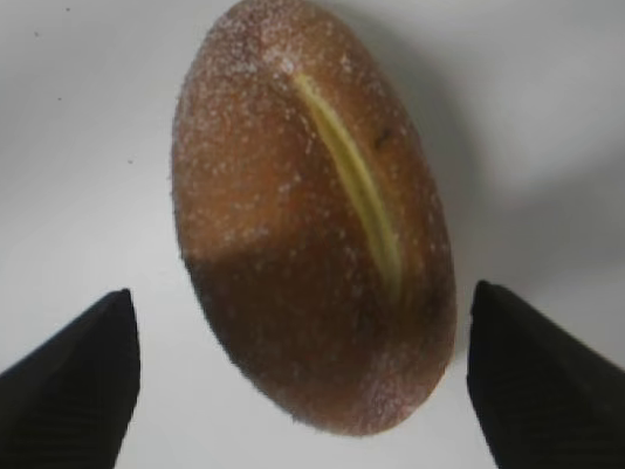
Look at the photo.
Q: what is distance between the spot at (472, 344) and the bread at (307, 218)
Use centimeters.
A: 4.4 centimeters.
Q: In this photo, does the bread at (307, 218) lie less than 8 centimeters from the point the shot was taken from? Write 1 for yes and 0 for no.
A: 0
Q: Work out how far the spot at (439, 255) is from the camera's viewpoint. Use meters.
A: 0.120 meters.
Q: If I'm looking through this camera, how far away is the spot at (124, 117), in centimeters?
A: 19.0 centimeters.
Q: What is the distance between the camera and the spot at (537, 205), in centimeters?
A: 16.5 centimeters.
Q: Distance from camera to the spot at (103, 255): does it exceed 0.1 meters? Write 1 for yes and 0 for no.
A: 1
